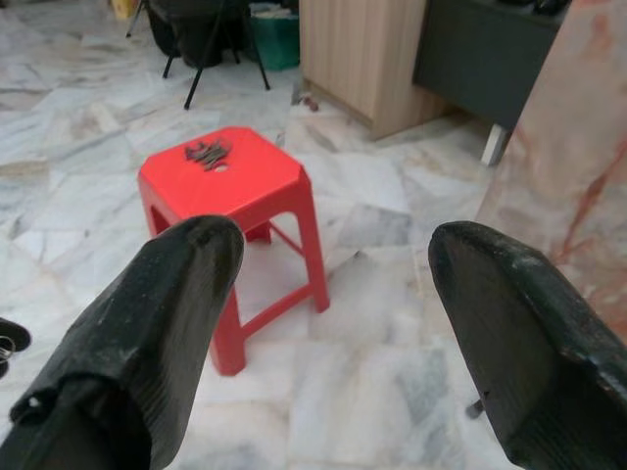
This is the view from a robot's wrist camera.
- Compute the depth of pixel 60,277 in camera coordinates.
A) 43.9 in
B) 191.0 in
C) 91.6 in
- A) 43.9 in
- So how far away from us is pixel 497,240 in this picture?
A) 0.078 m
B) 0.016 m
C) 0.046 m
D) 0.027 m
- A) 0.078 m
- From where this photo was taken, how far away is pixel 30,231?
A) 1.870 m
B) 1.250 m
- B) 1.250 m
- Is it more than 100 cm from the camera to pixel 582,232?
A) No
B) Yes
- A) No
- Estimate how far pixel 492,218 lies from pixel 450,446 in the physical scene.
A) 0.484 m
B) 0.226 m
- A) 0.484 m
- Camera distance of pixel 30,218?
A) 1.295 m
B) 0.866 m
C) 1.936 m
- A) 1.295 m
